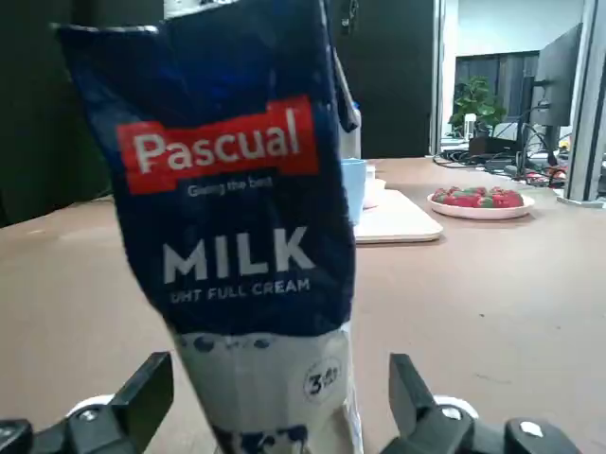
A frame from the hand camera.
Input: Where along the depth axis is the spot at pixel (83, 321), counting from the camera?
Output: 0.343 metres
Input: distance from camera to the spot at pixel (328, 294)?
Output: 0.102 metres
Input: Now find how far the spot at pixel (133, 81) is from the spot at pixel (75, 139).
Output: 1.092 metres
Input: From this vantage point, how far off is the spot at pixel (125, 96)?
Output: 0.090 metres
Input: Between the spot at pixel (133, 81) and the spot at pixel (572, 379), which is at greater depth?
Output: The spot at pixel (572, 379)
